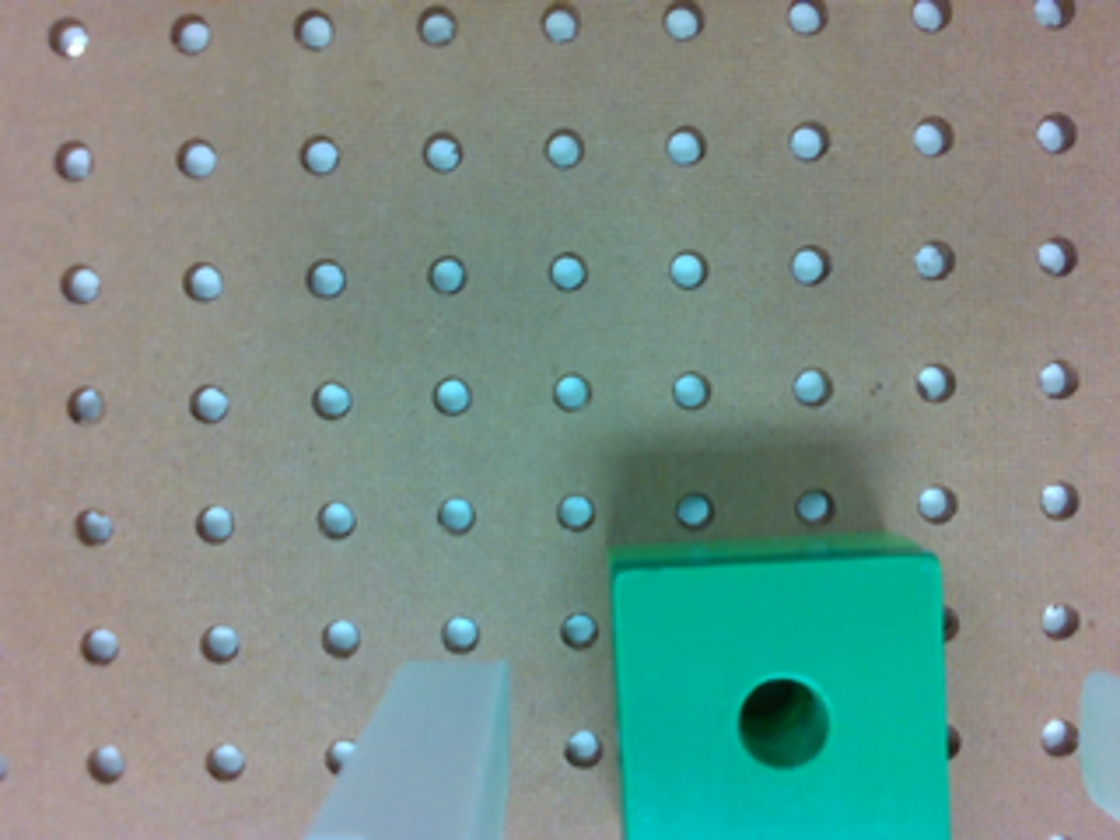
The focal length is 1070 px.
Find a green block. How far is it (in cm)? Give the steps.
Pixel: (778, 663)
Endpoints: (620, 697), (941, 686)
Size in the image = sqrt((941 - 620)^2 + (697 - 686)^2) = 321 px
Real size ≈ 5.8 cm
Distance from the camera = focal length * real size / size in the image = 1070 * 5.8 / 321 = 19.3 cm
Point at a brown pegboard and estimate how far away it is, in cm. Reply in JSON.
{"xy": [498, 89], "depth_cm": 22.2}
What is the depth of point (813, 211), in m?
0.223
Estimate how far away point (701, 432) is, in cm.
22.5
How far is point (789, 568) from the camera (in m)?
0.196
